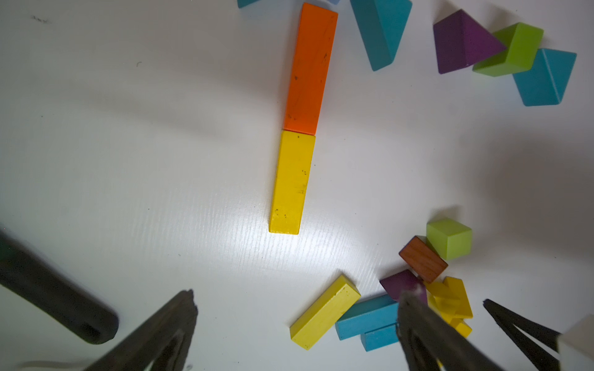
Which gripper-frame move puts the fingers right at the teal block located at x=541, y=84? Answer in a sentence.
Relative to the jaws and in their own frame, the teal block located at x=541, y=84 is 23.6 centimeters right, 7.9 centimeters up and 15.7 centimeters forward.

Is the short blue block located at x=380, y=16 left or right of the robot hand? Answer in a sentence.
Measured against the claw, the short blue block located at x=380, y=16 lies right.

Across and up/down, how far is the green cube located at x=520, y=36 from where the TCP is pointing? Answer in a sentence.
In the wrist camera view, aligning the jaws with the green cube located at x=520, y=36 takes a move of 19.0 centimeters right and 11.4 centimeters up.

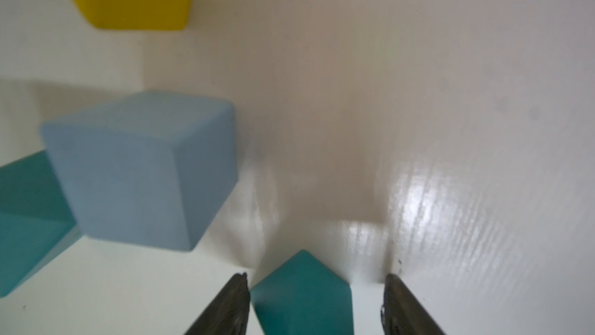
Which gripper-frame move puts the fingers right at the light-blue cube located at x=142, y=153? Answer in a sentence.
Relative to the jaws and in their own frame, the light-blue cube located at x=142, y=153 is 3.6 centimeters left, 6.7 centimeters up and 1.9 centimeters back.

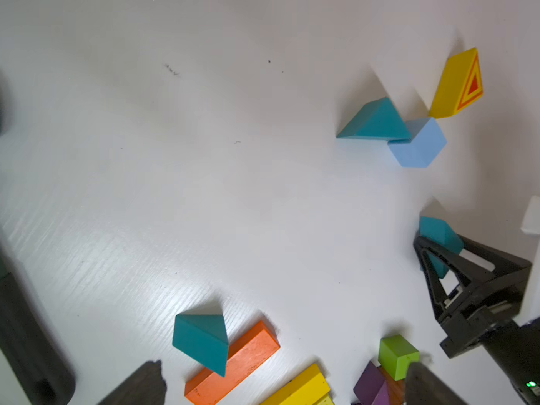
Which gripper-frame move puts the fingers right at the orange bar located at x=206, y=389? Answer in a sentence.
Relative to the jaws and in their own frame, the orange bar located at x=206, y=389 is 6.9 centimeters left, 13.7 centimeters down and 8.3 centimeters forward.

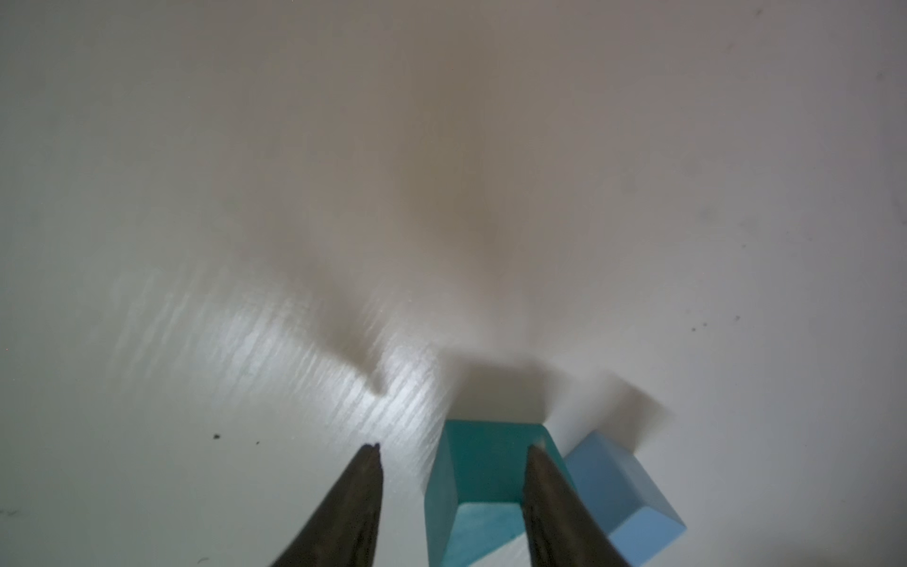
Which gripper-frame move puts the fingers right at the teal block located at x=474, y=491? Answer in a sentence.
Relative to the jaws and in their own frame, the teal block located at x=474, y=491 is 0.7 centimeters right, 1.1 centimeters down and 0.2 centimeters back.

